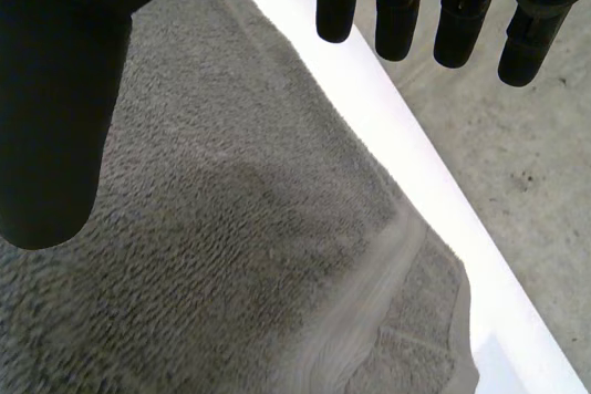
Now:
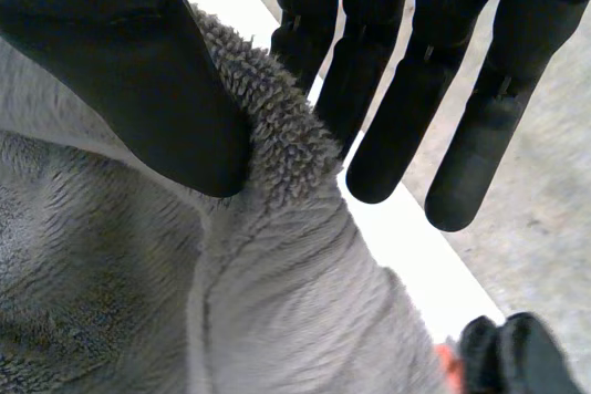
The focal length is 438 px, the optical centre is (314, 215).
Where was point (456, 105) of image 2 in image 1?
[576, 172]
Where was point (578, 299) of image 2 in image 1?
out of view
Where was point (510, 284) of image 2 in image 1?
out of view
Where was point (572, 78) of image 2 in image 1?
out of view
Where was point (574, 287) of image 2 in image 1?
out of view
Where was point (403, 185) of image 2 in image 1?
[501, 253]
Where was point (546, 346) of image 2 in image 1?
out of view
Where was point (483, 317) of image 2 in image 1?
out of view
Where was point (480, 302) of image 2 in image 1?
out of view
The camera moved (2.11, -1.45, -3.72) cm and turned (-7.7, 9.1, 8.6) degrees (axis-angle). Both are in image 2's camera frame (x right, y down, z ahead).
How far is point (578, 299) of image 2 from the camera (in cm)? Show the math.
Match in image 1: out of view, so can't triangulate
Depth by eye ≈ 55.5 cm
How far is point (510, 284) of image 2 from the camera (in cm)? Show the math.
Match in image 1: out of view, so can't triangulate
Depth by eye ≈ 59.1 cm
